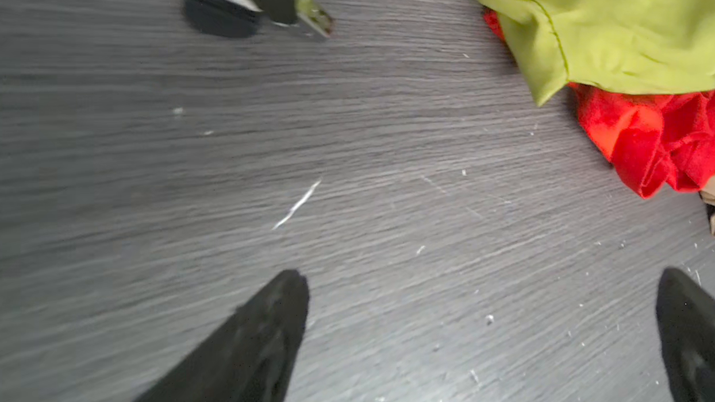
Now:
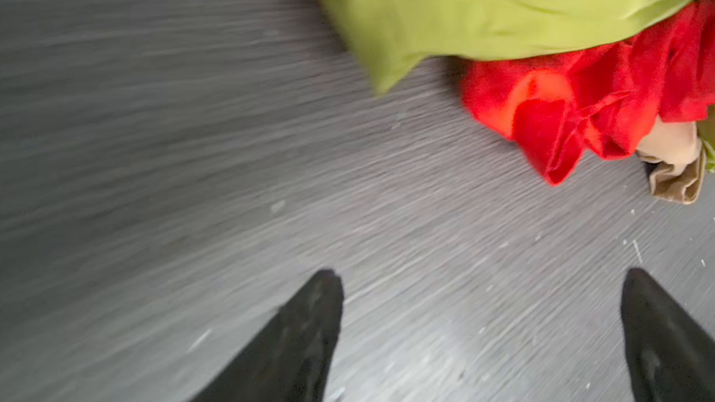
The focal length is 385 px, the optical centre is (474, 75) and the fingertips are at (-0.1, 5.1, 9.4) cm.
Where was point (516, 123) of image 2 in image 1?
[616, 146]
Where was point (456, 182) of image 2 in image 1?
[568, 185]
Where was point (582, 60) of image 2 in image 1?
[670, 103]
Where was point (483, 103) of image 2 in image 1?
[597, 125]
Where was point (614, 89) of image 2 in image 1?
[694, 129]
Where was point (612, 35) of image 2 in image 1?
[700, 86]
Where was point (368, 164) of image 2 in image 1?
[515, 157]
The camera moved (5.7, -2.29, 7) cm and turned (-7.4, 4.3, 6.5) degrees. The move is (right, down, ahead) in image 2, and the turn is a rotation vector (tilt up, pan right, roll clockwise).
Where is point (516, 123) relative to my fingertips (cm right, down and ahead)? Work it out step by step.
Same point in image 1: (616, 146)
Lens distortion: small
Without the rotation = (616, 146) rotated by (7.4, -4.3, -6.5) degrees = (587, 80)
Disparity in x = 587 - 516 = 71 px
Pixels from centre = 587 - 474 = 113 px
Depth = (focal length · move right - pixels from centre · move ahead) / disparity = (385 · 5.7 - 113 · 7) / 71 = (2194.5 - 791) / 71 = 1403.5 / 71 = 19.8 cm
Right of the camera ≈ 2.1 cm
Down from the camera ≈ 2.3 cm
From the fingertips = (right, down, depth) - fingertips = (2.1, 2.3, 19.8) - (-0.1, 5.1, 9.4) = (2.2, -2.8, 10.4) cm
Between the fingers? no
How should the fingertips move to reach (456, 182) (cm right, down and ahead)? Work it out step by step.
Same point in image 1: (568, 185)
Lens distortion: small
Without the rotation = (568, 185) rotated by (7.4, -4.3, -6.5) degrees = (544, 122)
Disparity in x = 544 - 456 = 88 px
Pixels from centre = 544 - 474 = 70 px
Depth = (focal length · move right - pixels from centre · move ahead) / disparity = (385 · 5.7 - 70 · 7) / 88 = (2194.5 - 490) / 88 = 1704.5 / 88 = 19.4 cm
Right of the camera ≈ -0.9 cm
Down from the camera ≈ 5.0 cm
From the fingertips = (right, down, depth) - fingertips = (-0.9, 5.0, 19.4) - (-0.1, 5.1, 9.4) = (-0.8, -0.1, 10.0) cm
Between the fingers? no
